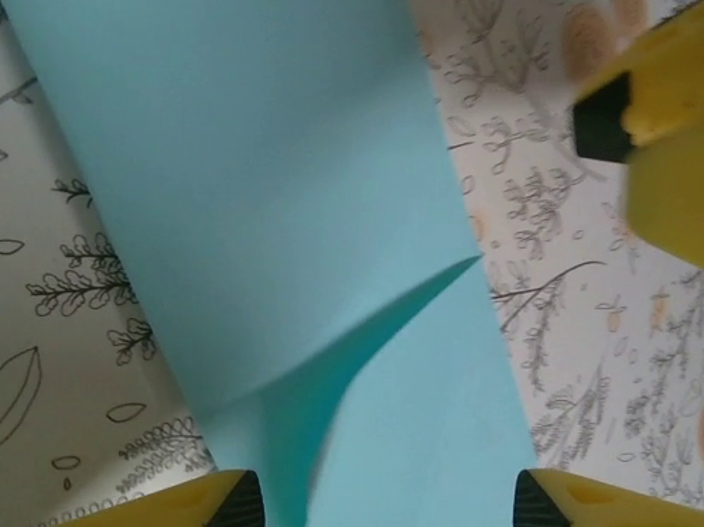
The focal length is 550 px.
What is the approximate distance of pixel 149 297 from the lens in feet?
0.37

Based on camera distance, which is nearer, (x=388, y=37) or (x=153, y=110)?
(x=153, y=110)

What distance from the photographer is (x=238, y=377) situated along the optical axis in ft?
0.40

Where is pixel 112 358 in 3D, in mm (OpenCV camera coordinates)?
(-46, 18, 107)

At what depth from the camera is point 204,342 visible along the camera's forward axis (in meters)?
0.12

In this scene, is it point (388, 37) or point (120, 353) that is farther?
point (388, 37)

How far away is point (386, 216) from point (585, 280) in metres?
0.10

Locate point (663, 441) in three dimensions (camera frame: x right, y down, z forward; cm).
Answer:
(14.3, 8.1, 24.0)

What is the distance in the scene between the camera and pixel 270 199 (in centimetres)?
12.8

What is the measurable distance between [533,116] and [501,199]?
0.03 m

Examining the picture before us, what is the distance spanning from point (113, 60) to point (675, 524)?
0.12 m

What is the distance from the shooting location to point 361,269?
0.467ft

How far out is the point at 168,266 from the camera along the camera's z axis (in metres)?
0.11

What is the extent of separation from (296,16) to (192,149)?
0.141 feet

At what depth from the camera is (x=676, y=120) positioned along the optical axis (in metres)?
0.13

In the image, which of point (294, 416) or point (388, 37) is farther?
point (388, 37)

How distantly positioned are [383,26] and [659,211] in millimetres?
92

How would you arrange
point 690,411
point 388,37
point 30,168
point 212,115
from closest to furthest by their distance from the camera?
point 30,168, point 212,115, point 388,37, point 690,411

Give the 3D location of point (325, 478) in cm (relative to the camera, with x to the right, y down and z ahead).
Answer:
(-0.6, 5.3, 13.4)

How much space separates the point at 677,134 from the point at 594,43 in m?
0.15

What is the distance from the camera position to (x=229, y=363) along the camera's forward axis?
121 mm

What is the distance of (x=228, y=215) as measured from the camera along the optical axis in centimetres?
12.2

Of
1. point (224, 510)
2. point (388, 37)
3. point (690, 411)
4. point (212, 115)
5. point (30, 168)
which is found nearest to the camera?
point (224, 510)
